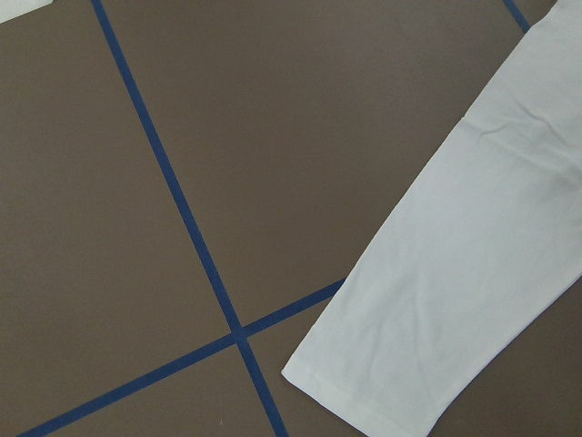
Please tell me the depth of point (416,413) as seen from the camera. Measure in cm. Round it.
36 cm
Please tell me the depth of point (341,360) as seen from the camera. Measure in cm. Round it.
37 cm
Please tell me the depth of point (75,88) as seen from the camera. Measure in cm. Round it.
43 cm
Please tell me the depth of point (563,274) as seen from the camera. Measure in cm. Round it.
39 cm
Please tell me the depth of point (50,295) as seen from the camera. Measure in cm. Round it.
38 cm
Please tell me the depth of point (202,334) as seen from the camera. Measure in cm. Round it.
37 cm
